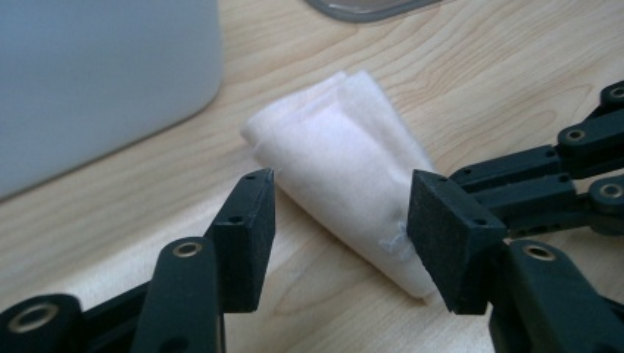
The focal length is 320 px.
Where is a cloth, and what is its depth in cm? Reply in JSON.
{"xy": [330, 136], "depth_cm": 10.7}
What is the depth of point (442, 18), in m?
0.239
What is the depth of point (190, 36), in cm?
12.2
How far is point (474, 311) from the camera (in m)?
0.072
